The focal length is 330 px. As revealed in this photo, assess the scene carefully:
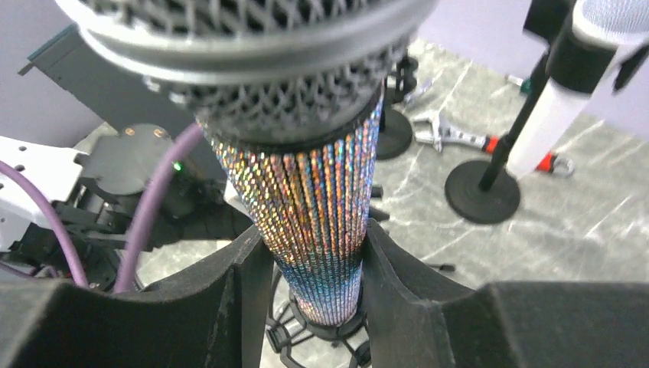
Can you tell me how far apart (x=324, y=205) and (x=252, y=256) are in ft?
0.107

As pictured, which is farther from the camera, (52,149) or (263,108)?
(52,149)

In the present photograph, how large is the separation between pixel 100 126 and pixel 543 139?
0.845m

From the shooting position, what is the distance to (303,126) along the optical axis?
6.0 cm

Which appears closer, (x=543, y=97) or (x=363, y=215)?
(x=363, y=215)

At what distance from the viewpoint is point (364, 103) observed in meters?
0.064

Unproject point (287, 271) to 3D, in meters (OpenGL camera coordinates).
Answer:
(-0.016, -0.033, -0.123)

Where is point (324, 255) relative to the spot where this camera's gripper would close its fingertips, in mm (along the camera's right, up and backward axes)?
(4, -5, 43)

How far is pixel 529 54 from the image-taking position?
1.826 ft

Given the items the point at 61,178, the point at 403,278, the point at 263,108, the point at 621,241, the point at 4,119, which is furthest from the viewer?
the point at 4,119

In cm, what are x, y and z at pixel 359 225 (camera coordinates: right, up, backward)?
(0.9, -1.3, -10.4)

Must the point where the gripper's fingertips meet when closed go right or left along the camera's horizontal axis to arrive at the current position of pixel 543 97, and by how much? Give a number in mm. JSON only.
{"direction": "right", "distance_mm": 190}

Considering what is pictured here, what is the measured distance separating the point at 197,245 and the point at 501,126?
0.556 m

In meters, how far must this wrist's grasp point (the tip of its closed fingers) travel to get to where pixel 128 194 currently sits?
0.137

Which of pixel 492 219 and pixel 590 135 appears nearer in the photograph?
pixel 492 219

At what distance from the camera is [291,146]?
0.065 m

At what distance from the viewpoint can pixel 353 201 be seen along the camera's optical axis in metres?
0.088

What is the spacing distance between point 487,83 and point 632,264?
1.181ft

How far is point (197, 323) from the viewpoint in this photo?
0.060m

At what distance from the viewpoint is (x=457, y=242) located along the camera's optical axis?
0.491m

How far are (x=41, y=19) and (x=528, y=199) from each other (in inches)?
34.96

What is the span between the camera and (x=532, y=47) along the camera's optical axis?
0.543 m

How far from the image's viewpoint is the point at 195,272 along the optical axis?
0.279 ft

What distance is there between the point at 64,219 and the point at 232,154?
279 mm

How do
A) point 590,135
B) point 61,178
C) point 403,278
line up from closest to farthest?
1. point 403,278
2. point 61,178
3. point 590,135

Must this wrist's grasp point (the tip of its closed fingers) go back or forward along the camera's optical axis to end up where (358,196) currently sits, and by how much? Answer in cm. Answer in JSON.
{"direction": "back", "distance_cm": 6.0}

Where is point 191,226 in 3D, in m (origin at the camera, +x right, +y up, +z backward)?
(-0.117, -0.037, -0.279)
